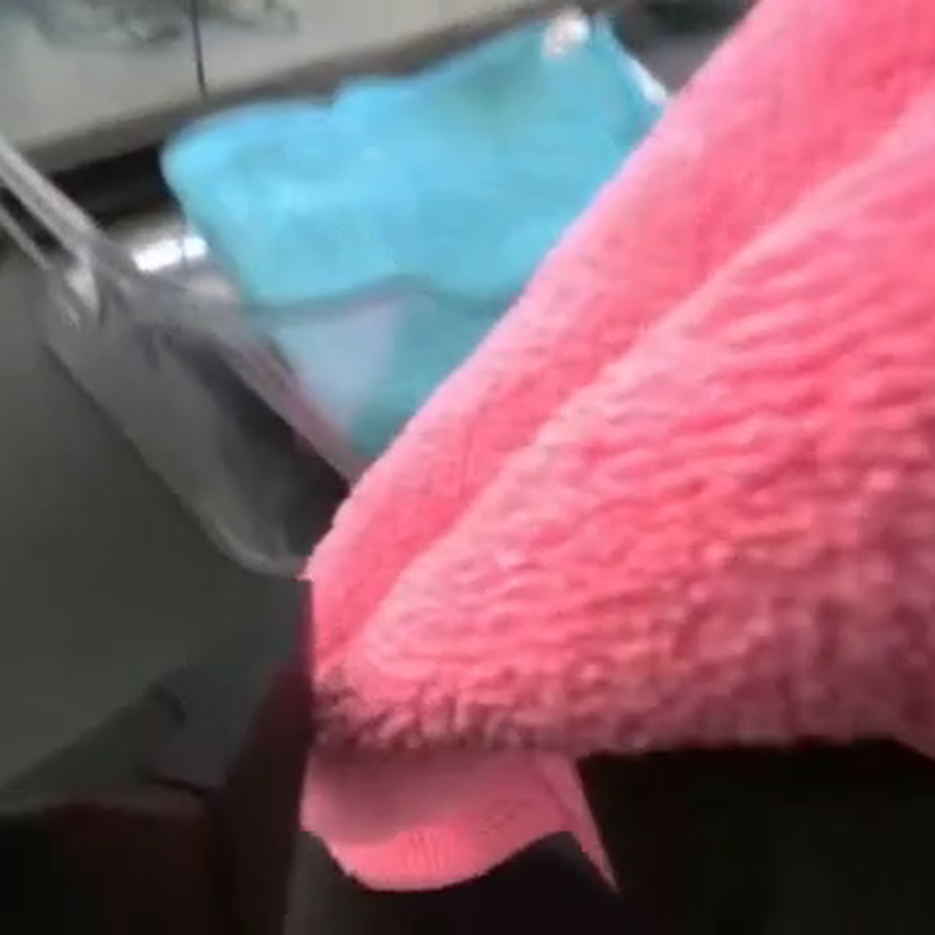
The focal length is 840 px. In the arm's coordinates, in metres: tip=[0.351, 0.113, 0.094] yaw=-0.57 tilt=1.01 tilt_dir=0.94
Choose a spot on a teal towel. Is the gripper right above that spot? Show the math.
Teal towel: pixel (380, 180)
Spot straight below the gripper: (438, 622)
Error right in the image: about 0.000 m
Error up in the image: about 0.183 m
Image right, in the arm's axes = (cos(yaw), sin(yaw)) = (cos(-0.57), sin(-0.57)) = (0.842, -0.540)
Image up, in the arm's axes = (-sin(yaw), cos(yaw)) = (0.540, 0.842)
Move = error right * image right + error up * image up = 0.000 * (0.842, -0.540) + 0.183 * (0.540, 0.842) = (0.099, 0.154) m
Goal = tip + move = (0.351, 0.113) + (0.099, 0.154) = (0.450, 0.267) m
Length of the move = sqrt(0.099^2 + 0.154^2) = 0.183 m
Lined up (within 0.02 m)? 0.183 >= 0.02, so no
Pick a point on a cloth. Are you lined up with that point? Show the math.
Cloth: pixel (564, 728)
Spot straight below the gripper: (438, 622)
Error right in the image: about 0.007 m
Error up in the image: about -0.023 m
Image right, in the arm's axes = (cos(yaw), sin(yaw)) = (cos(-0.57), sin(-0.57)) = (0.842, -0.540)
Image up, in the arm's axes = (-sin(yaw), cos(yaw)) = (0.540, 0.842)
Move = error right * image right + error up * image up = 0.007 * (0.842, -0.540) + (-0.023) * (0.540, 0.842) = (-0.007, -0.023) m
Goal = tip + move = (0.351, 0.113) + (-0.007, -0.023) = (0.344, 0.090) m
Length of the move = sqrt((-0.007)^2 + (-0.023)^2) = 0.024 m
Lined up (within 0.02 m)? 0.024 >= 0.02, so no
